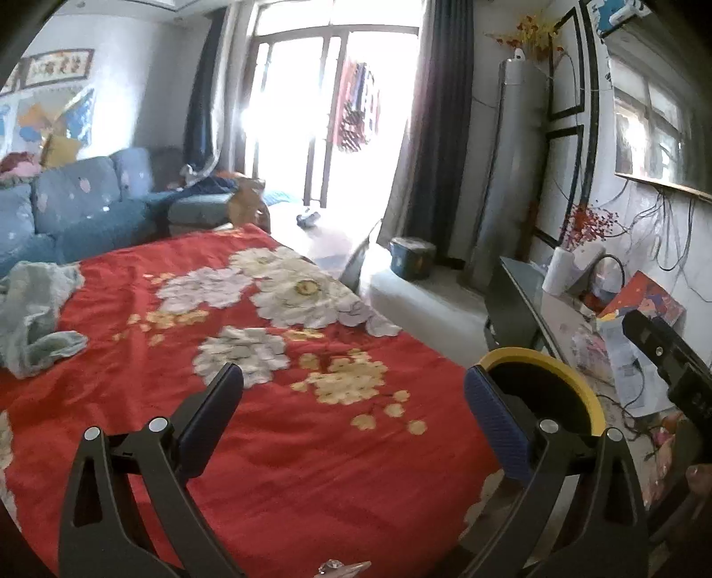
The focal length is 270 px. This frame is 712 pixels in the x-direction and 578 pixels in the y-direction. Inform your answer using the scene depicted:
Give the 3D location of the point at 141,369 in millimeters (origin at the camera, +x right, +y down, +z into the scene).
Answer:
(-240, 87, 229)

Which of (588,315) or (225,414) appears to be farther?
(588,315)

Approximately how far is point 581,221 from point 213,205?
6.888 feet

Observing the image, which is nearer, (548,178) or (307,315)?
(307,315)

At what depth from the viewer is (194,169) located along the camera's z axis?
2.174 m

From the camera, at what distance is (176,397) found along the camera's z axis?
0.218 metres

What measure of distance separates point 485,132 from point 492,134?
0.247 ft

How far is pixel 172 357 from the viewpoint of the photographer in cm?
26.3

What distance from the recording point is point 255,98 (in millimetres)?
2193

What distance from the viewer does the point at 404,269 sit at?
1962 mm

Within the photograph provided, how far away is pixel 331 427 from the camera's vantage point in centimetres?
22.2

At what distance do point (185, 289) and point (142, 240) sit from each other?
180.7cm

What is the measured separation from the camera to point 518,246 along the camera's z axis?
5.733 ft

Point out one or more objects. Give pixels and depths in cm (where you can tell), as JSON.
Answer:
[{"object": "crumpled pale green cloth", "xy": [35, 311]}, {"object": "bin", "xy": [574, 382], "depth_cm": 37.8}]

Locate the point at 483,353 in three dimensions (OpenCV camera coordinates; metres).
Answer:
(0.667, 0.320, 1.281)

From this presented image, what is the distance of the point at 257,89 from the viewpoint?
2144 mm

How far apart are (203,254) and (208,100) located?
100.70 inches

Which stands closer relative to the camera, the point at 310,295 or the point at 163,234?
the point at 310,295
